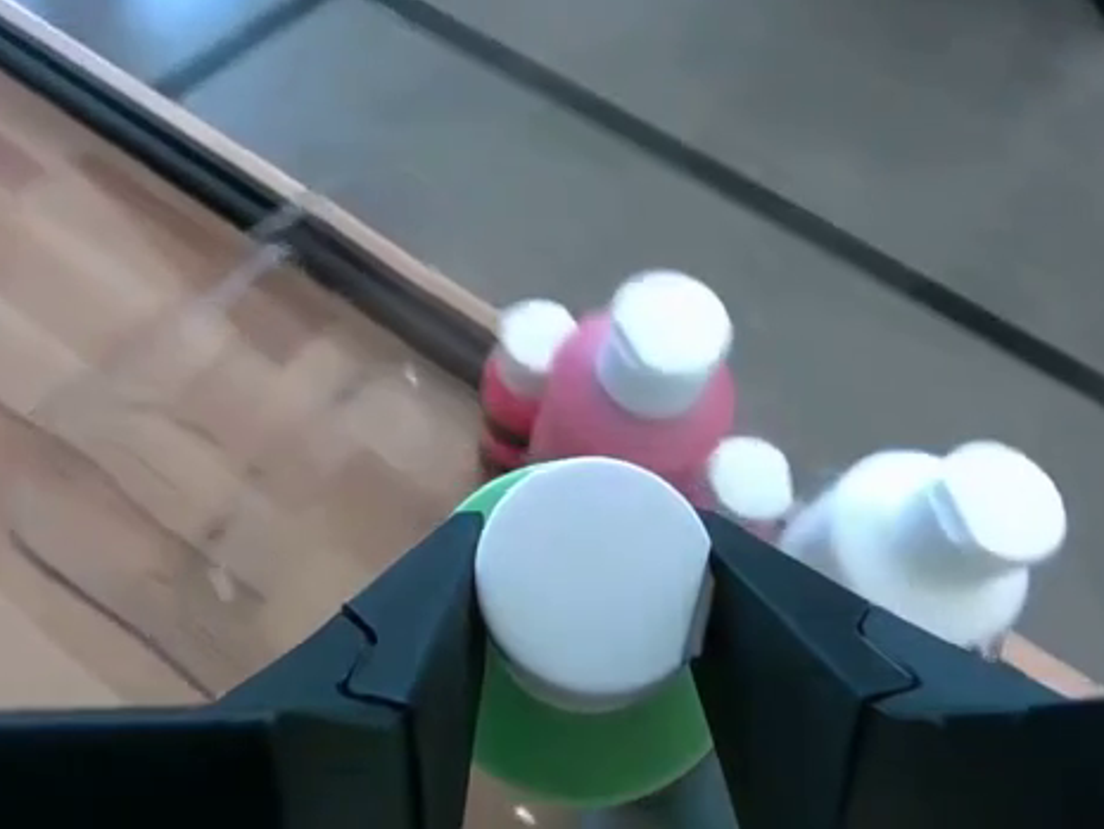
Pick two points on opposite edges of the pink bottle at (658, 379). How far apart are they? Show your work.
Physical span ≈ 4.6 cm
Endpoints: (559, 355), (732, 397)
Apparent span = sqrt((732 - 559)^2 + (397 - 355)^2) = 178 px
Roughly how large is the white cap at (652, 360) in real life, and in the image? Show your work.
Physical span ≈ 3.4 cm
Endpoints: (629, 408), (692, 281)
Apparent span = sqrt((692 - 629)^2 + (408 - 281)^2) = 142 px
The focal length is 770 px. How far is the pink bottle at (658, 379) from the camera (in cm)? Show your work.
Distance = focal length * physical span / apparent span = 770 * 4.6 / 178 = 19.9 cm
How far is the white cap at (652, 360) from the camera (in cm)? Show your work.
Distance = focal length * physical span / apparent span = 770 * 3.4 / 142 = 18.4 cm
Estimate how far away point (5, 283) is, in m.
0.358
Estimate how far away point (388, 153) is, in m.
1.576
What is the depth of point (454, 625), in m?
0.076
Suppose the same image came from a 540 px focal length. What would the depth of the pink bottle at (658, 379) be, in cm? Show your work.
Distance = focal length * physical span / apparent span = 540 * 4.6 / 178 = 14.0 cm
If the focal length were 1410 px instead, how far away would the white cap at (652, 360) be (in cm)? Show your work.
Distance = focal length * physical span / apparent span = 1410 * 3.4 / 142 = 33.8 cm
